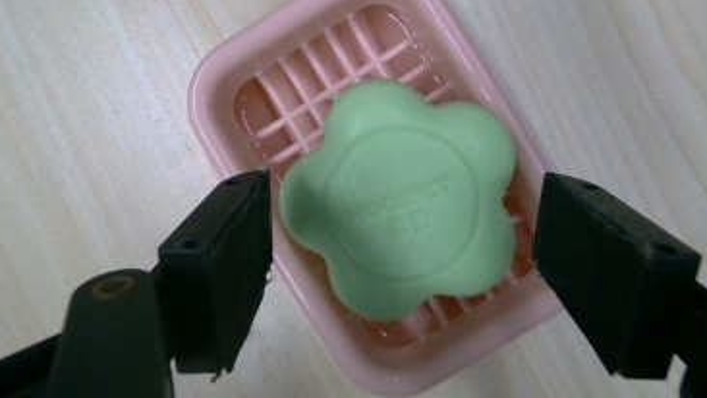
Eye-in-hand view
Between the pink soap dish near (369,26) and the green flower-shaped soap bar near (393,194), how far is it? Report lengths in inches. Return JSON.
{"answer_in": 2.7}
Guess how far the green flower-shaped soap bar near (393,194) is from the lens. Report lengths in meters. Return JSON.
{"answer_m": 0.105}
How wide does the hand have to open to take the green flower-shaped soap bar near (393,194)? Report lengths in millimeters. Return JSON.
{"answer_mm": 57}
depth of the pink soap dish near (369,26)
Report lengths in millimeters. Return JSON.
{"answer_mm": 145}
